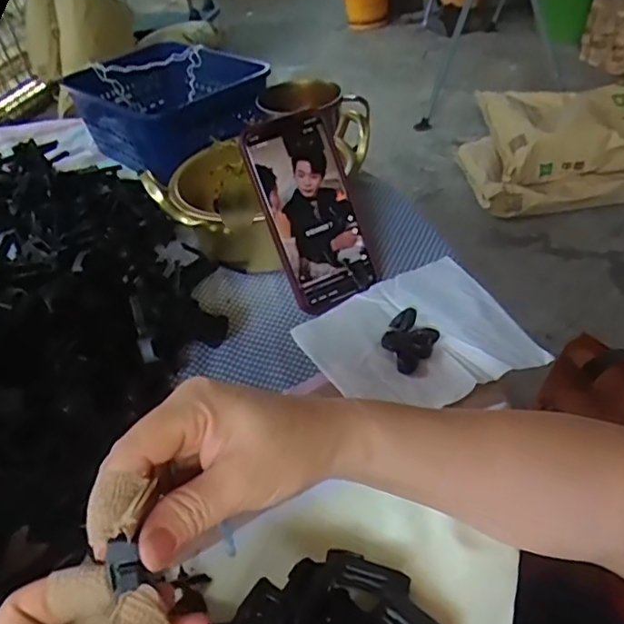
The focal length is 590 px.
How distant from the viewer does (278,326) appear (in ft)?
1.633

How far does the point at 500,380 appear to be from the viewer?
1.387 feet

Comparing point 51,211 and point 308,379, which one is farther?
point 51,211

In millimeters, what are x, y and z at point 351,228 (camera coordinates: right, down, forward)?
(33, -71, 505)

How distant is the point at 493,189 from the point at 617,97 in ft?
2.174

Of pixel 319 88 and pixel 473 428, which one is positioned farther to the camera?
pixel 319 88

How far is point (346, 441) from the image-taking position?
268 millimetres

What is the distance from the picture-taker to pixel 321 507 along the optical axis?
349mm

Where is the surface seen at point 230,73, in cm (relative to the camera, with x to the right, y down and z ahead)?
(-10.9, -31.9, 79.3)

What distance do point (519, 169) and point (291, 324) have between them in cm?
190.9

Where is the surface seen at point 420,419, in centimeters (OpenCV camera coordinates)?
(5.5, 5.5, 30.3)

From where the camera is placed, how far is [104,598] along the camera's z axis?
0.711ft

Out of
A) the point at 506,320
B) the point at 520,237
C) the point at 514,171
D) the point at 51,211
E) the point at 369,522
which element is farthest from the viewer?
the point at 514,171

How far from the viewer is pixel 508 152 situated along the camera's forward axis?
2191 mm

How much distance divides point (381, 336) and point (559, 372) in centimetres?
34.8

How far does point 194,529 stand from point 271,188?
12.37 inches

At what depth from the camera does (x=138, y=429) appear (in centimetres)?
23.7

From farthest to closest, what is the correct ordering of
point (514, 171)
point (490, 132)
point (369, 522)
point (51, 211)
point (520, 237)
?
1. point (490, 132)
2. point (514, 171)
3. point (520, 237)
4. point (51, 211)
5. point (369, 522)

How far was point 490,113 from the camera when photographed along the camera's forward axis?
2.367m

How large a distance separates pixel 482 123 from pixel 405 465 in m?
2.447

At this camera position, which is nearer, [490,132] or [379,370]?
[379,370]

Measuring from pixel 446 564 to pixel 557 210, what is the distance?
6.186 ft

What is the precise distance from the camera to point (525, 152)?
210.1cm
